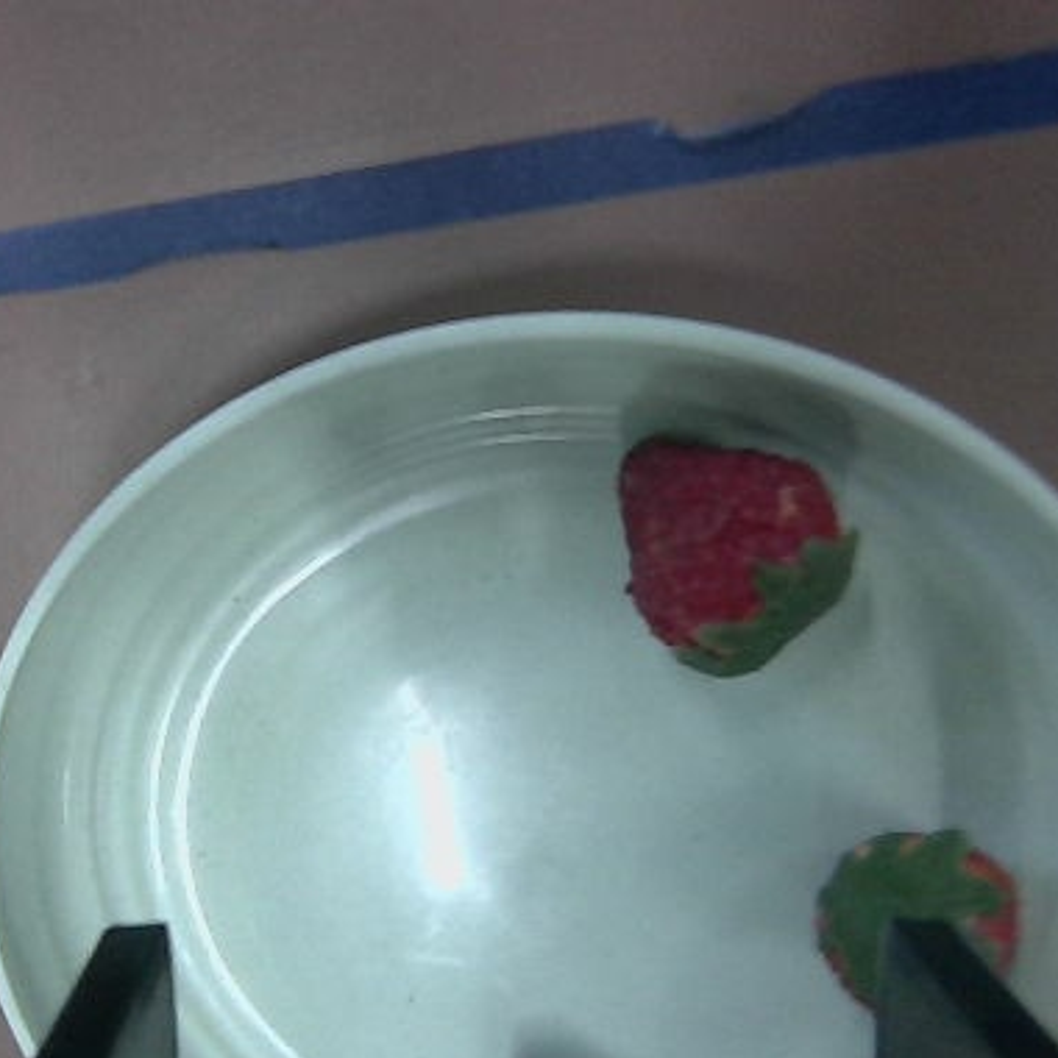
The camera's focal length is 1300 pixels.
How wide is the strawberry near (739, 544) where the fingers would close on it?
3.1 cm

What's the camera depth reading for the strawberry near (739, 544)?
17.7 cm

